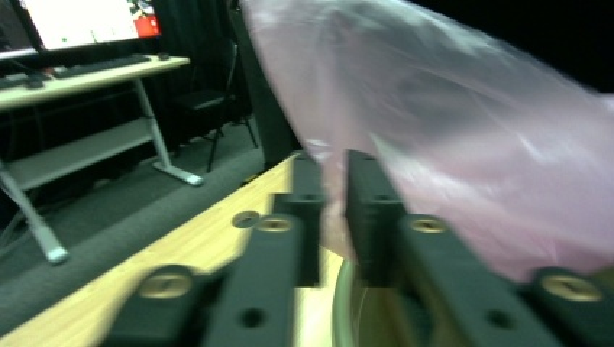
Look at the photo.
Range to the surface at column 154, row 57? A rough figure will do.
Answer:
Approximately 1.7 m.
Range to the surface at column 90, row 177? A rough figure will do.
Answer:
Approximately 2.0 m.
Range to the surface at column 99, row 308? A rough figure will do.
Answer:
Approximately 0.4 m.
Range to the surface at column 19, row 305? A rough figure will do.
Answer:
Approximately 1.2 m.
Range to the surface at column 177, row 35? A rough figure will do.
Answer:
Approximately 2.1 m.
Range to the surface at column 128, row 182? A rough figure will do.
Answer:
Approximately 2.0 m.
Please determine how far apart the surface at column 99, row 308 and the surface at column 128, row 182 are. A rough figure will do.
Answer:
Close to 1.8 m.
